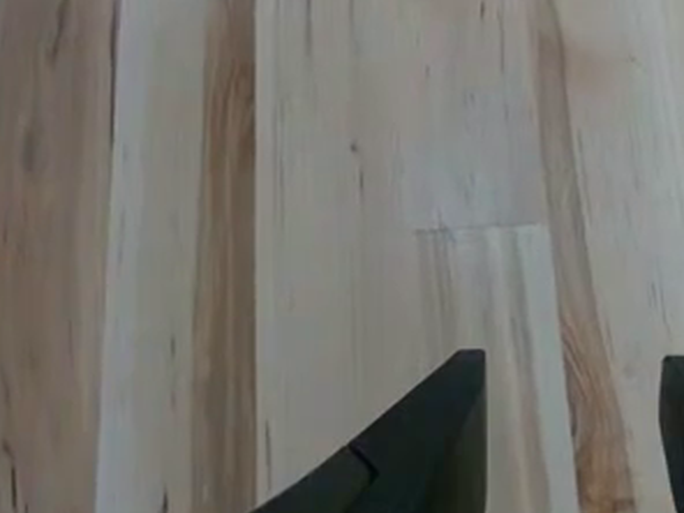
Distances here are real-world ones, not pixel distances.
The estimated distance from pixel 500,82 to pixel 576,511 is 131 mm.
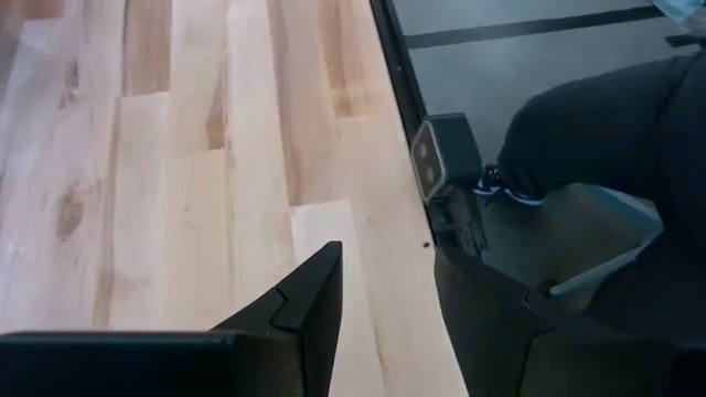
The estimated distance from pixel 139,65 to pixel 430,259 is 290 mm.
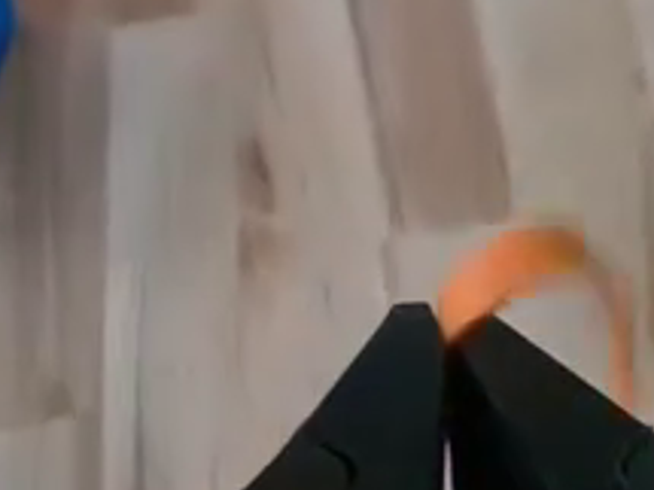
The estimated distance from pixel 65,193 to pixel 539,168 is 157 mm.
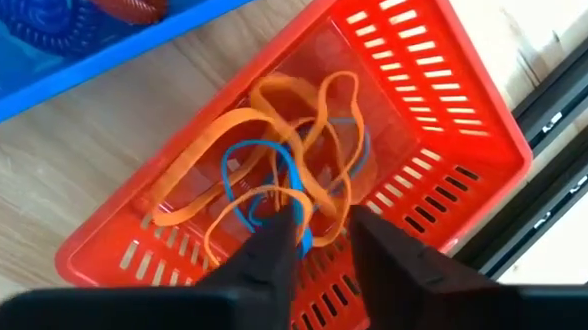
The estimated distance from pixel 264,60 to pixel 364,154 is 92 mm.
